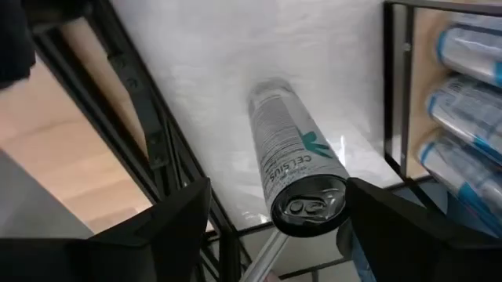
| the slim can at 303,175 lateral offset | 2 cm to the right |
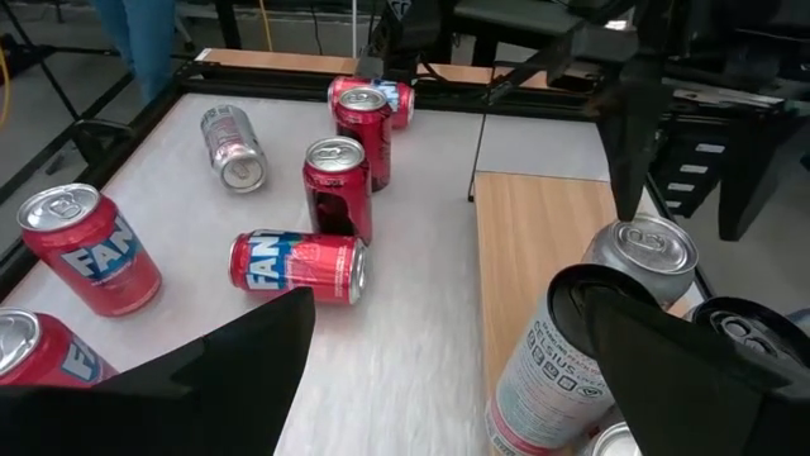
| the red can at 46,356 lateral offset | 23 cm to the left |
